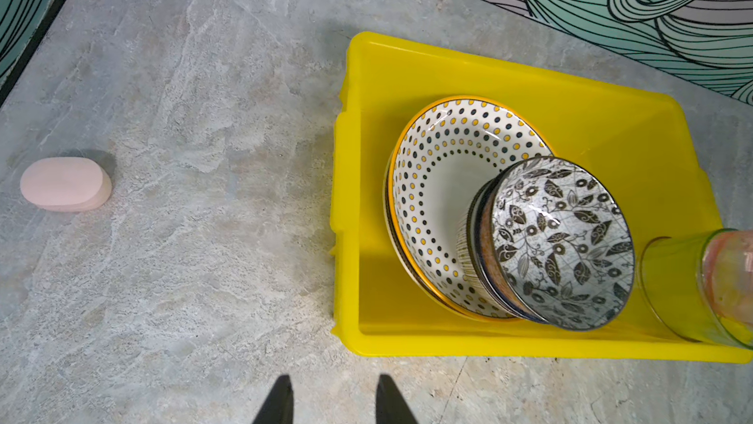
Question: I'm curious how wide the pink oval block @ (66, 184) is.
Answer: 4.3 cm

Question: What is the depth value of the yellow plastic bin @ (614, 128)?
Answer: 37.9 cm

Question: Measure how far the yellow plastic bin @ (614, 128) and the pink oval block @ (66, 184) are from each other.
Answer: 56.4 cm

